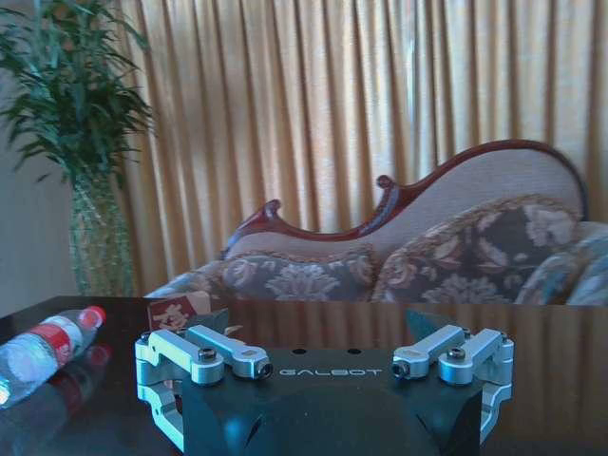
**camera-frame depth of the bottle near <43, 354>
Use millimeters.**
442 mm

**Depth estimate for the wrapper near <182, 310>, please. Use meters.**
0.434 m

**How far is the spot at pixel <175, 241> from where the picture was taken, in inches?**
106.4 in

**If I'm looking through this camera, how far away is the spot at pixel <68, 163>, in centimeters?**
195.7 cm

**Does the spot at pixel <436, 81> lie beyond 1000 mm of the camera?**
yes

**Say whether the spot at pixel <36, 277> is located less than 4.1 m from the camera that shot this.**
yes

